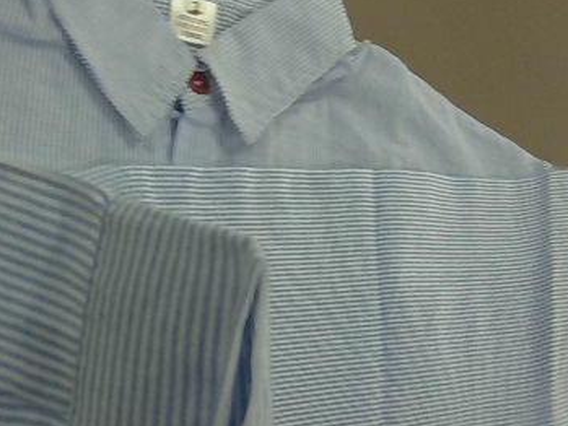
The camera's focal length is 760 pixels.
1. From where this photo was taken, how far away is the spot at [83, 326]?
1: 19.9 centimeters
2: 34.0 centimeters
3: 11.7 centimeters
4: 6.9 centimeters
1
2. From where this photo was taken, how far away is the spot at [565, 117]?
1: 141.4 centimeters
2: 87.8 centimeters
3: 54.5 centimeters
3
3. From where this photo was taken, how far away is the spot at [393, 82]?
1: 107.2 centimeters
2: 44.4 centimeters
3: 69.0 centimeters
2
4. From where this photo was taken, how far away is the spot at [240, 254]?
1: 18.2 centimeters
2: 8.6 centimeters
3: 4.1 centimeters
4: 1.9 centimeters
1
5. From where this photo was taken, how far away is the spot at [259, 192]?
1: 67.7 centimeters
2: 37.5 centimeters
2
6. From where this photo was taken, how far away is the spot at [33, 352]?
1: 67.2 centimeters
2: 11.4 centimeters
3: 37.2 centimeters
4: 20.6 centimeters
4
